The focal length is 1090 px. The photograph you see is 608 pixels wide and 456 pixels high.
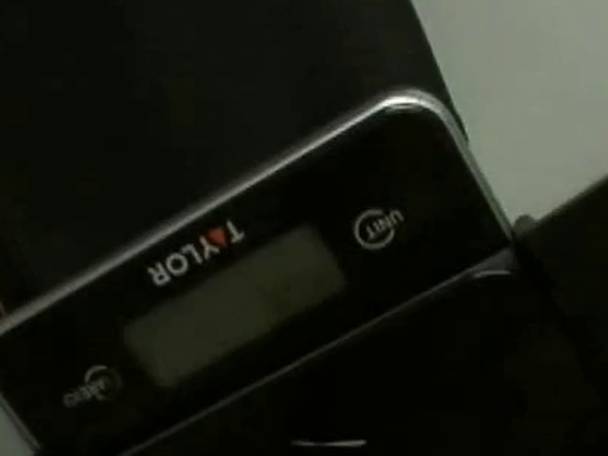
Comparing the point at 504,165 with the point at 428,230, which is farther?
the point at 504,165

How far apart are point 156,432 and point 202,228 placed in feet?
0.208

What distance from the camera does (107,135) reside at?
11.63 inches

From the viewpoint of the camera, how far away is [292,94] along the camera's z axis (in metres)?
0.293

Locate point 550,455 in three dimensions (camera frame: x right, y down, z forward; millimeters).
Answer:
(67, 62, 303)

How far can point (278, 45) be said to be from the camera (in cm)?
29.0

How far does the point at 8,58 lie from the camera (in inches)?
11.48

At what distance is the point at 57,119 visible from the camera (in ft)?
0.969

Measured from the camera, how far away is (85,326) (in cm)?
30.2

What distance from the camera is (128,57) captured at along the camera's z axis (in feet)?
0.954

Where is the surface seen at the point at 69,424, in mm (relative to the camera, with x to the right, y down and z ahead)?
(-69, 57, 310)

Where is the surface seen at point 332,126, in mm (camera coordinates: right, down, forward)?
(7, -26, 289)

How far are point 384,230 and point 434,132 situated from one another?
2.8 cm

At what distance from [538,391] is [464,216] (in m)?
0.051

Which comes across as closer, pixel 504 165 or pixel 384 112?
pixel 384 112

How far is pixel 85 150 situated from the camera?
0.297 metres

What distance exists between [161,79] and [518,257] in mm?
104

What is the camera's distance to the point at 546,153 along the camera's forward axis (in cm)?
31.6

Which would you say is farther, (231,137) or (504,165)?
(504,165)

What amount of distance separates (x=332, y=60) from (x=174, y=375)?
0.096 m

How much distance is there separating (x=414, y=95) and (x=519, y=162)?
1.87 inches
